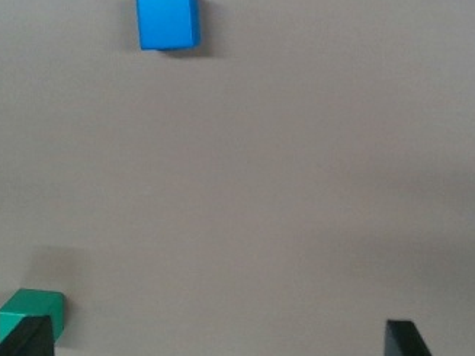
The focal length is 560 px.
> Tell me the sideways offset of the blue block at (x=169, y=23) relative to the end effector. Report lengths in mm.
Left: 69 mm
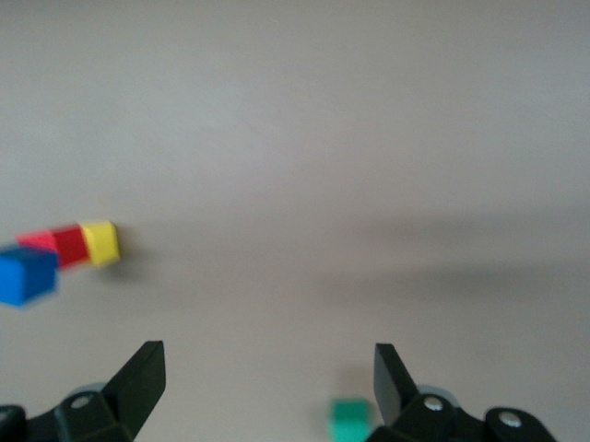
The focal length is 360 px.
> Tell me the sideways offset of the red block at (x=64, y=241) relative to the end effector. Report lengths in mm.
Left: 265 mm
